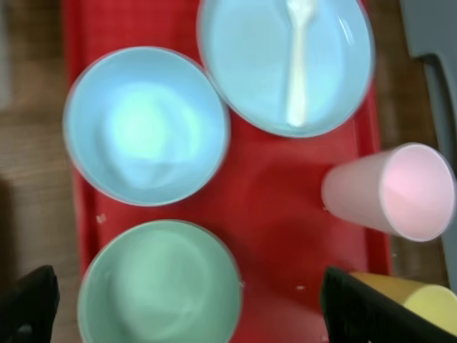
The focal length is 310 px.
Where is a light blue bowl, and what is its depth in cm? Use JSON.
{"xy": [148, 119], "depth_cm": 27.4}
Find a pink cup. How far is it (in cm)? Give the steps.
Pixel: (404, 209)
Endpoints: (379, 230), (403, 145)
Size in the image = sqrt((403 - 379)**2 + (230 - 145)**2) = 88 px
Physical size ~ 6.9 cm
Distance from the camera = focal length * physical size / size in the image = 310 * 6.9 / 88 = 24.3 cm
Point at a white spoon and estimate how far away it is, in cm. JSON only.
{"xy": [300, 14], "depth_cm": 30.9}
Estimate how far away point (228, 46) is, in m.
0.293
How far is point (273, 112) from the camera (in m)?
0.301
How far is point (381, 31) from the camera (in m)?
0.347
